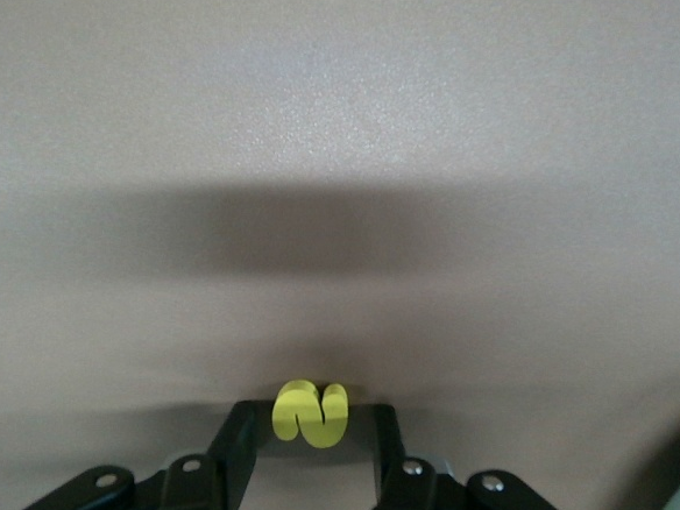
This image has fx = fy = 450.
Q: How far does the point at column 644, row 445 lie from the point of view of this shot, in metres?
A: I'd estimate 0.15 metres.
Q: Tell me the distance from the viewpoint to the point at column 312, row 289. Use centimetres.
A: Roughly 15 centimetres.
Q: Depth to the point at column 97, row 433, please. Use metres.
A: It's about 0.16 metres away.
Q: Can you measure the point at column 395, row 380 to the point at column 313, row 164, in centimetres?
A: Looks like 8 centimetres.
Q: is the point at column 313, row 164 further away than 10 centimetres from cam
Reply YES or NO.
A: YES.
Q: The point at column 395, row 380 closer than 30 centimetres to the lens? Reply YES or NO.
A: YES.
